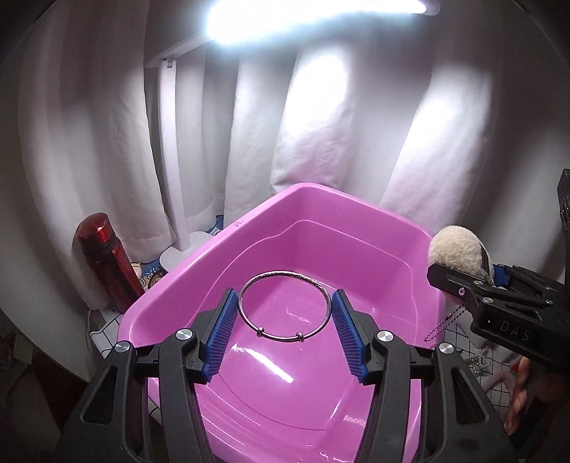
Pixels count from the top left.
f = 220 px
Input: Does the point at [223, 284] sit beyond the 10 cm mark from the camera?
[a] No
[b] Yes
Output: b
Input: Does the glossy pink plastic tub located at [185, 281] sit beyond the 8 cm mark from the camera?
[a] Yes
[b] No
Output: a
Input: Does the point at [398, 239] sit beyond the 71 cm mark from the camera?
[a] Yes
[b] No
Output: b
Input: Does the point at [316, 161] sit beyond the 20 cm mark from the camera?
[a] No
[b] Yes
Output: b
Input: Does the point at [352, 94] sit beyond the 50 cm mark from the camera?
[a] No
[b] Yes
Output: a
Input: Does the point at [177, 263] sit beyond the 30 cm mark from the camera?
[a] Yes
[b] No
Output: a
